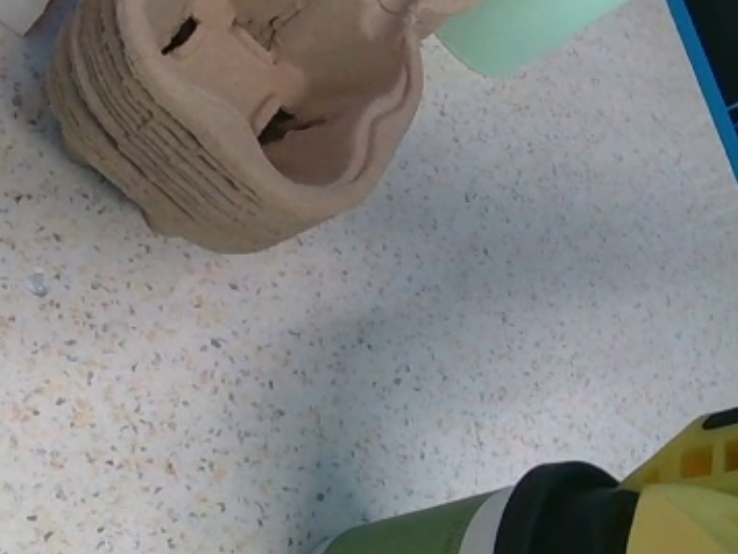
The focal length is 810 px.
Need depth of the spot at (x=230, y=224) from the camera. (in cm) Use a full sentence.

From the lens, the spot at (x=230, y=224) is about 25.0 cm away.

what depth is the spot at (x=366, y=544) at
(in cm) Use a full sentence.

The depth of the spot at (x=366, y=544) is 27.8 cm.

Determine the distance from the spot at (x=327, y=356) to the spot at (x=573, y=517). (in cm) Use a full sentence.

Between the spot at (x=327, y=356) and the spot at (x=573, y=517), the distance is 14.5 cm.

Say the depth of the spot at (x=170, y=257). (in cm) Use a full sentence.

Looking through the camera, the spot at (x=170, y=257) is about 30.9 cm away.

the depth at the spot at (x=327, y=356) (cm)? Use a full sentence.

The distance between the camera and the spot at (x=327, y=356) comes out to 35.0 cm.

How far apart are the spot at (x=536, y=7) and the spot at (x=172, y=255) in real space, point to point (cm)? Use a full sentence.

The straight-line distance between the spot at (x=536, y=7) and the spot at (x=172, y=255) is 26.7 cm.

